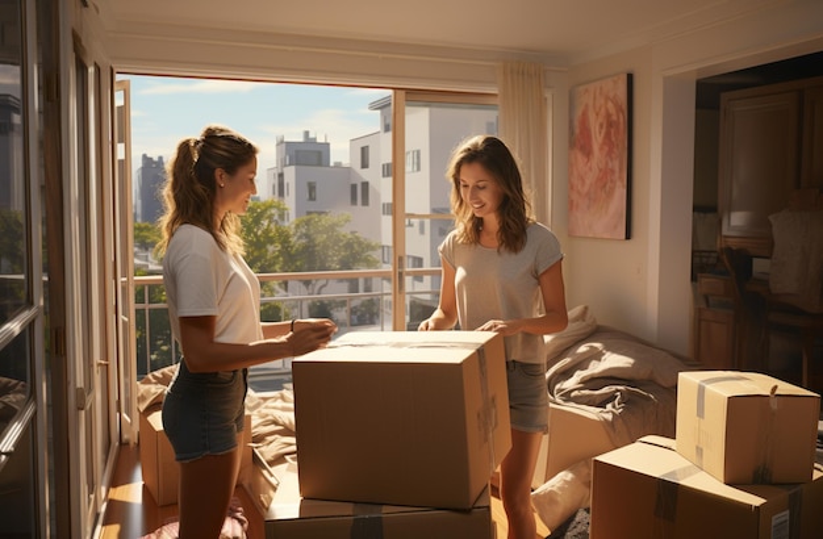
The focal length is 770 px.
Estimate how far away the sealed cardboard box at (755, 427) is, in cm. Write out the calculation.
Edges: (676, 427), (817, 427)
Physical span ≈ 35.3 cm
Span in pixels = 817 - 676 = 141 px
Distance from the camera = focal length × physical span / span in pixels = 770 × 35.3 / 141 = 192.8 cm
